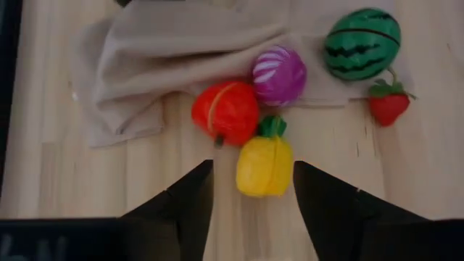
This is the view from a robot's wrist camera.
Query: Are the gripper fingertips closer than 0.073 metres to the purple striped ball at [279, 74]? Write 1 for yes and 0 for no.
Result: 0
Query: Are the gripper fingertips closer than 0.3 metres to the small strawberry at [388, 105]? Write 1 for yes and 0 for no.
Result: 1
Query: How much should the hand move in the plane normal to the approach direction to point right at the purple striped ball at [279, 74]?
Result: 0.027 metres to the right / 0.035 metres up
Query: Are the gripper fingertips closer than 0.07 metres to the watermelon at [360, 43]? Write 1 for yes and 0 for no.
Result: 0
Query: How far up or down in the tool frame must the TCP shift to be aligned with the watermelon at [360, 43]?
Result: 0.059 metres up
